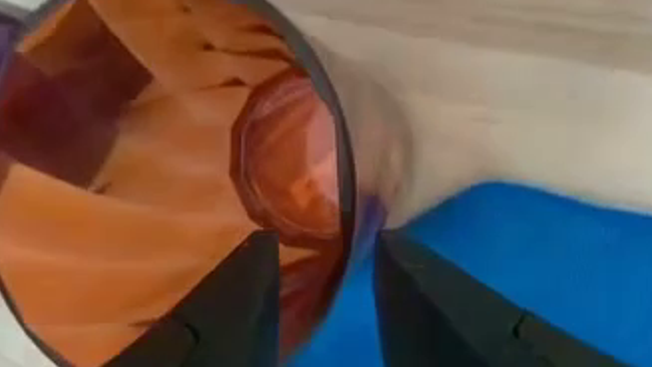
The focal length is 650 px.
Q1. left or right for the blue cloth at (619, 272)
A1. Right

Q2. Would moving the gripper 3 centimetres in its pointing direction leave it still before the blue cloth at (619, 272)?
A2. Yep

